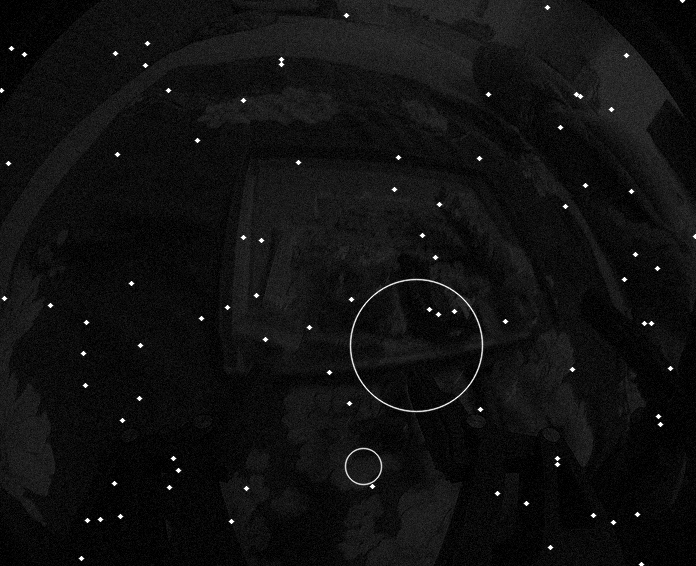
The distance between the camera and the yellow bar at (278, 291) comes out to 160 mm.
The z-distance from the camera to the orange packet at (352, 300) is 169 mm.
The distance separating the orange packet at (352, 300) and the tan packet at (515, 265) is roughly 172 mm.
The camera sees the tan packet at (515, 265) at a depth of 219 mm.
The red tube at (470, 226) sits 223 mm from the camera.
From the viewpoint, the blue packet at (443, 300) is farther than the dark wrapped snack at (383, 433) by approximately 36 mm.
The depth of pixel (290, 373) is 147 mm.
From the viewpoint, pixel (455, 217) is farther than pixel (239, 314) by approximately 40 mm.
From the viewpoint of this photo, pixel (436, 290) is 197 mm away.
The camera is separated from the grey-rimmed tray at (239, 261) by 197 mm.
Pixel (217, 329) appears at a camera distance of 179 mm.
